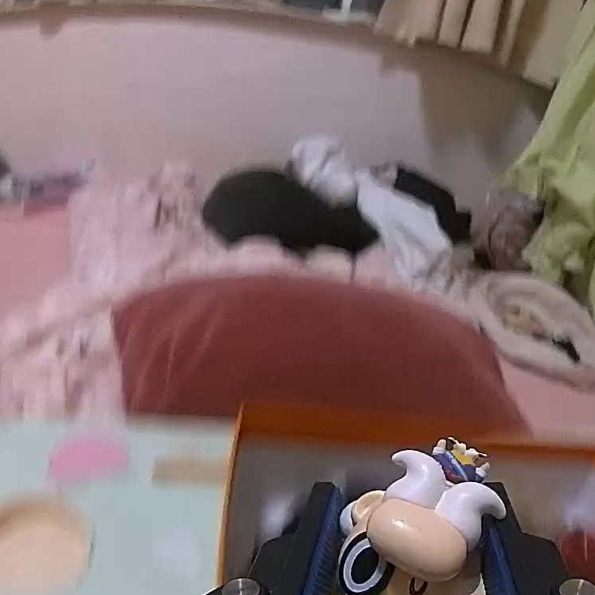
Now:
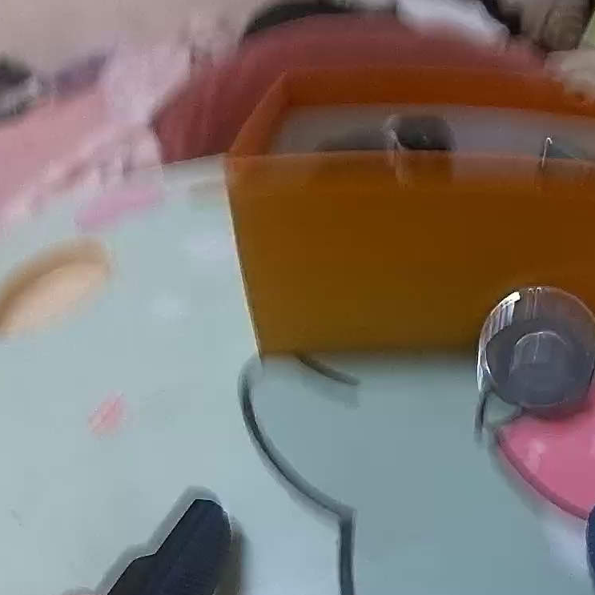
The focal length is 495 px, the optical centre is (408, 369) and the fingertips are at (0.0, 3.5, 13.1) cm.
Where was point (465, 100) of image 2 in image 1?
[401, 443]
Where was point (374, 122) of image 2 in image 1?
[320, 468]
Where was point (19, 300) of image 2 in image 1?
[0, 535]
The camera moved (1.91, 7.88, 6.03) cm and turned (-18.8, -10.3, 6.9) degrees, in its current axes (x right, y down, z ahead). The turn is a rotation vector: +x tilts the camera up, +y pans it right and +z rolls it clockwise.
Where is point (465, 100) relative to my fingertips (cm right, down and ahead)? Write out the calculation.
Same point in image 1: (401, 443)
Lens distortion: too large to triangulate
Depth ≈ 20.7 cm
Right of the camera ≈ 2.7 cm
Down from the camera ≈ -12.6 cm
From the fingertips = (right, down, depth) - fingertips = (2.7, -12.6, 20.7) - (0.0, 3.5, 13.1) = (2.7, -16.1, 7.6) cm
Between the fingers? no
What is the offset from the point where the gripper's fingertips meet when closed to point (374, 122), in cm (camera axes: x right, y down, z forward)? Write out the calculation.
Same point in image 1: (320, 468)
Lens distortion: too large to triangulate
Depth ≈ 20.8 cm
Right of the camera ≈ -1.6 cm
Down from the camera ≈ -11.4 cm
From the fingertips = (right, down, depth) - fingertips = (-1.6, -11.4, 20.8) - (0.0, 3.5, 13.1) = (-1.6, -14.9, 7.7) cm
Between the fingers? no
